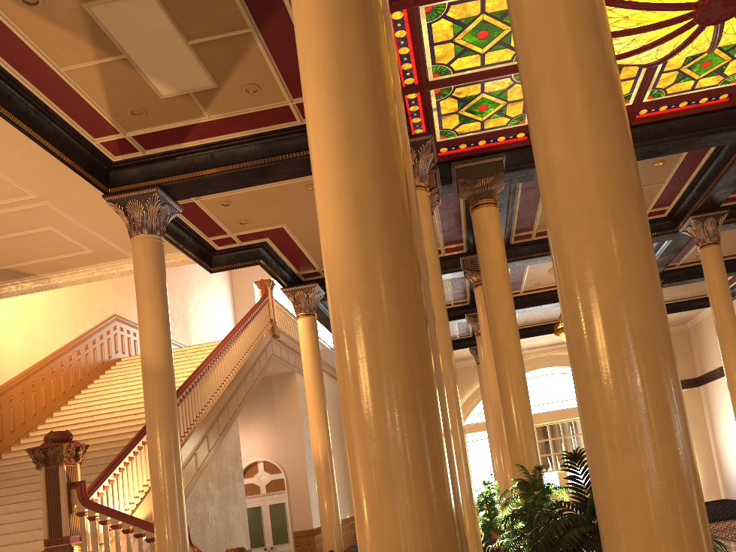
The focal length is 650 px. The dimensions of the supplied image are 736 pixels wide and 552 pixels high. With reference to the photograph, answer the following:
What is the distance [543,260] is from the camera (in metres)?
12.4

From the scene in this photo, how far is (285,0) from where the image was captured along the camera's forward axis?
5.97 m

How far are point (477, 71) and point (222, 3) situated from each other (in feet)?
8.59

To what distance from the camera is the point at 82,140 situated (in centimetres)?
750

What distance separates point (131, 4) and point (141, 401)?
9.32 m

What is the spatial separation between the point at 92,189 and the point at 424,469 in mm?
7821

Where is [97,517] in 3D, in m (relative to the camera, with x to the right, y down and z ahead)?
(-3.00, 2.69, 7.25)

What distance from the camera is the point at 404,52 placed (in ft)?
22.2

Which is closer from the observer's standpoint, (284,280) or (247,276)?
(284,280)

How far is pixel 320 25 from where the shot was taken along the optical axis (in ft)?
8.54

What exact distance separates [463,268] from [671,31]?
598 cm

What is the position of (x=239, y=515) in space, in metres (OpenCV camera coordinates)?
(-2.43, 4.58, 12.24)

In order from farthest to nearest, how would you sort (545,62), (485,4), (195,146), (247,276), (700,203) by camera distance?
1. (247,276)
2. (700,203)
3. (195,146)
4. (485,4)
5. (545,62)

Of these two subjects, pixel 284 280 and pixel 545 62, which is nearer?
pixel 545 62

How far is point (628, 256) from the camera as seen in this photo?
215 centimetres

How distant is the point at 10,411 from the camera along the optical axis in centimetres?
1251

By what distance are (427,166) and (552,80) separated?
5.37 m

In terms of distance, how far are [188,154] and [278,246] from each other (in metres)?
3.21

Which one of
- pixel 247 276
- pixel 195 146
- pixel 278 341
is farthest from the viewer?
pixel 247 276

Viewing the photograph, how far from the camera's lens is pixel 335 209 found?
239 cm

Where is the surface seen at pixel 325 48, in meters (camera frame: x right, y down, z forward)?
(-0.16, -0.81, 2.57)

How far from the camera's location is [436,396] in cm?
225
